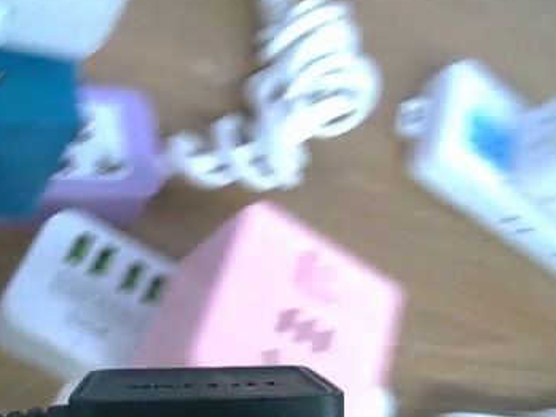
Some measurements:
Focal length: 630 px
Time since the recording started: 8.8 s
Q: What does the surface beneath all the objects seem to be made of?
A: It seems to be made of brown wood, or something with a wood-like finish.
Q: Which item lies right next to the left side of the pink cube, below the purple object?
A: A white device with a row of small green marks lies next to the pink cube's left side.
Q: Compare the depth of the surface at (338, 374) and the surface at (163, 148). Which is farther?
A: The surface at (163, 148).
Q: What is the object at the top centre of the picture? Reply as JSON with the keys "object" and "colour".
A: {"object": "coiled cord", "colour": "white"}
Q: Say which is more distant from the camera: the spot @ (70, 285) or the pink cube adapter @ (274, 312).
A: The spot @ (70, 285).
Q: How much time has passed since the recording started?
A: 8.8 seconds
